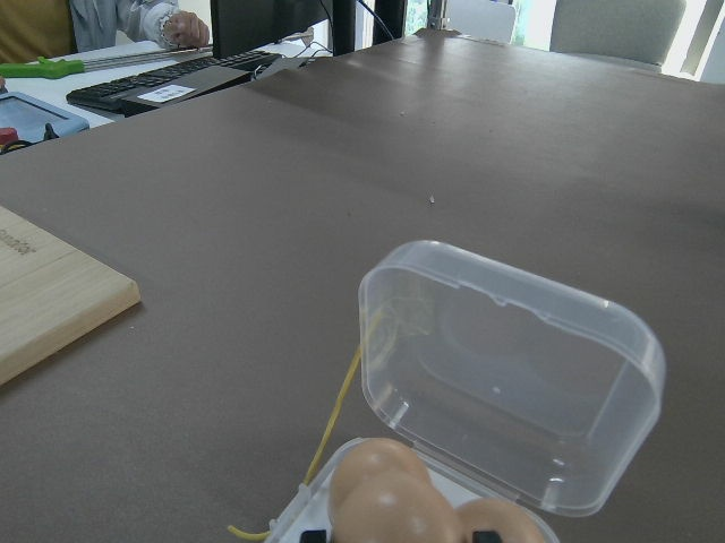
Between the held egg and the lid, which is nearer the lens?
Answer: The held egg is closest.
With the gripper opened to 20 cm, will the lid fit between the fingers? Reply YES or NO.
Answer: YES
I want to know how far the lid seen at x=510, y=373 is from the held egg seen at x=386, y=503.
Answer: The distance is about 7.0 cm.
